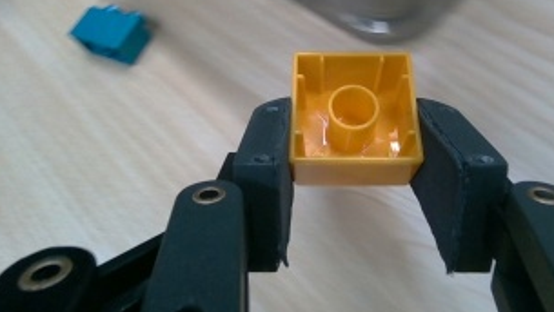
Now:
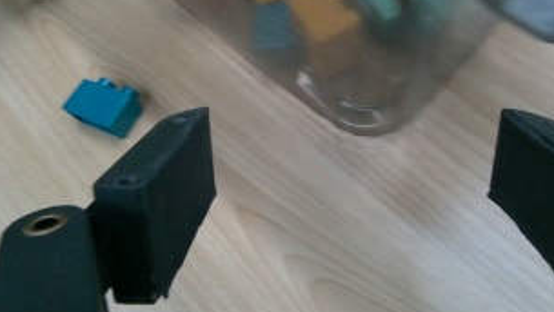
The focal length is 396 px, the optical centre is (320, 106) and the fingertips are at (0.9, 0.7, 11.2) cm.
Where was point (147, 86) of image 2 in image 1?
[156, 16]
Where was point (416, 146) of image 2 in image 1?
[440, 53]
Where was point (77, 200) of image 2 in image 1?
[84, 124]
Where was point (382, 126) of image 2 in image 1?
[402, 35]
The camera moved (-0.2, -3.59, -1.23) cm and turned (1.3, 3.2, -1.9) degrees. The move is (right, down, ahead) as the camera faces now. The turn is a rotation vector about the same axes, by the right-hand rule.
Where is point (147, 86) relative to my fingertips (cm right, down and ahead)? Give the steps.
In image 1: (156, 16)
Lens distortion: small
With the camera's turn undone = (156, 16) rotated by (-1.3, -3.2, 1.9) degrees = (133, 17)
Shift in y = 17 - 86 = -69 px
Pixels from centre = 17 - 106 = -89 px
Depth = (focal length × move down - pixels from centre × move ahead) / shift = (396 × (-3.59) - (-89) × (-1.23)) / (-69) = (-1421.64 - 109.47) / (-69) = -1531.11 / (-69) = 22.2 cm
Right of the camera = (x - centre x) × depth / focal length = (147 - 320) × 22.2 / 396 = -9.7 cm
Down from the camera = (y - centre y) × depth / focal length = (86 - 106) × 22.2 / 396 = -1.1 cm
From the fingertips = (right, down, depth) - fingertips = (-9.7, -1.1, 22.2) - (0.9, 0.7, 11.2) = (-10.6, -1.8, 11.0) cm
Between the fingers? no
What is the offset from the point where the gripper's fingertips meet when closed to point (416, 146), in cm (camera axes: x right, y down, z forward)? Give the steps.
In image 1: (440, 53)
Lens distortion: small
With the camera's turn undone = (440, 53) rotated by (-1.3, -3.2, 1.9) degrees = (417, 66)
Shift in y = 66 - 146 = -80 px
Pixels from centre = 66 - 106 = -40 px
Depth = (focal length × move down - pixels from centre × move ahead) / shift = (396 × (-3.59) - (-40) × (-1.23)) / (-80) = (-1421.64 - 49.2) / (-80) = -1470.84 / (-80) = 18.4 cm
Right of the camera = (x - centre x) × depth / focal length = (416 - 320) × 18.4 / 396 = 4.5 cm
Down from the camera = (y - centre y) × depth / focal length = (146 - 106) × 18.4 / 396 = 1.9 cm
From the fingertips = (right, down, depth) - fingertips = (4.5, 1.9, 18.4) - (0.9, 0.7, 11.2) = (3.6, 1.2, 7.2) cm
Between the fingers? no
